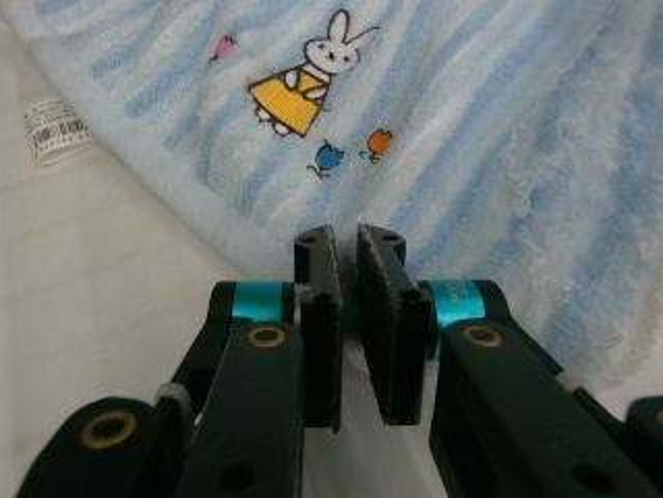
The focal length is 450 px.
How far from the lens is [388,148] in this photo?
0.118m

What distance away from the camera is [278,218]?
0.360ft

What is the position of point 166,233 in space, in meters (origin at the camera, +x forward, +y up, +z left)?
(0.125, 0.004, 0.047)

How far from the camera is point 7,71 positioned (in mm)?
159

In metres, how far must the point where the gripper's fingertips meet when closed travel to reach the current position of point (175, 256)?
0.045

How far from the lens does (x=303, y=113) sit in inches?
5.10

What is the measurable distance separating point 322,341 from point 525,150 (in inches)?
2.79

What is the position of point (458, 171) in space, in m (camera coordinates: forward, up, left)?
(0.111, 0.019, -0.030)

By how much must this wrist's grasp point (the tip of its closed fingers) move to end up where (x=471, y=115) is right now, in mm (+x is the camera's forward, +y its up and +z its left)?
(6, 41, -36)

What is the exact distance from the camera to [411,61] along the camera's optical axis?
0.135 metres

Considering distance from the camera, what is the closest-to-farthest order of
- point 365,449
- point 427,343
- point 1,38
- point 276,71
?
point 427,343 → point 365,449 → point 276,71 → point 1,38

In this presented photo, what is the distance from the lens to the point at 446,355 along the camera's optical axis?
2.69 inches

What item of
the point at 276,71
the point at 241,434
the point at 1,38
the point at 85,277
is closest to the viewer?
the point at 241,434

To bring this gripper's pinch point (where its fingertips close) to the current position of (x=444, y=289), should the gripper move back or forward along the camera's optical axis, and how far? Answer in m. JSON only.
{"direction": "back", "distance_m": 0.031}

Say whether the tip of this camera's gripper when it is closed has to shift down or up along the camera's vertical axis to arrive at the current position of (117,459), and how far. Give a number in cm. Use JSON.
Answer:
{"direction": "down", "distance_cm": 1.8}

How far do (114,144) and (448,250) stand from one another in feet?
0.344

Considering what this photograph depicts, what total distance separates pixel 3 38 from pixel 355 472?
0.202 metres

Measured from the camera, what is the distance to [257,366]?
0.062 m

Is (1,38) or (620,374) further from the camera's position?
(1,38)

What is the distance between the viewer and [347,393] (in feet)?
0.298

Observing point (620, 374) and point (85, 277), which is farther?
point (85, 277)

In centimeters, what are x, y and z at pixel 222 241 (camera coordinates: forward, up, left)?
(10.8, 0.2, 2.7)

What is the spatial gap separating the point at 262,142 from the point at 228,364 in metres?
0.078

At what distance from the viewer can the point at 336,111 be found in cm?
12.9

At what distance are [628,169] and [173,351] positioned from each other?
0.375 feet

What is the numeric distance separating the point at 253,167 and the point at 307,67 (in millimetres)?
44

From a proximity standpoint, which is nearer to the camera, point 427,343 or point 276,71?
point 427,343
